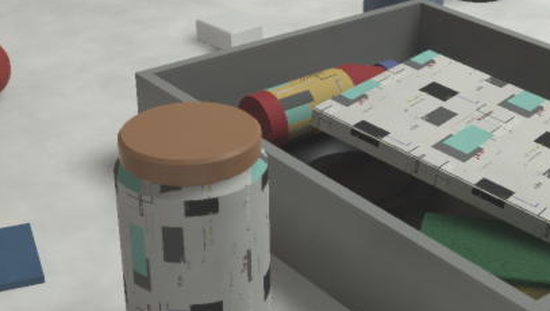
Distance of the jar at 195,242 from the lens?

Approx. 528 mm.

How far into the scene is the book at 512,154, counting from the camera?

Approx. 695 mm.

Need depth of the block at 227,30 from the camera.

Approx. 1027 mm.

